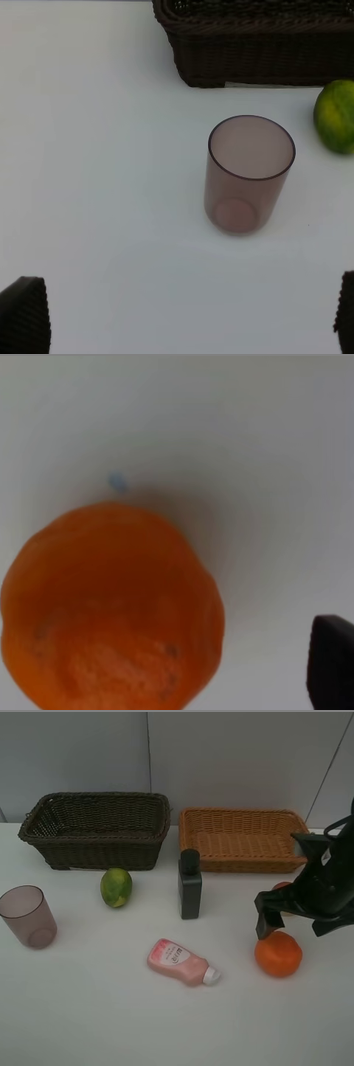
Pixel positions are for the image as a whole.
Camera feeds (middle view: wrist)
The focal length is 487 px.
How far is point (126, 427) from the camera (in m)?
0.19
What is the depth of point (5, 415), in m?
0.19
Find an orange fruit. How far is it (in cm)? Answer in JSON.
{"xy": [110, 600], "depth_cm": 14.3}
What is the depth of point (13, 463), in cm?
19.6
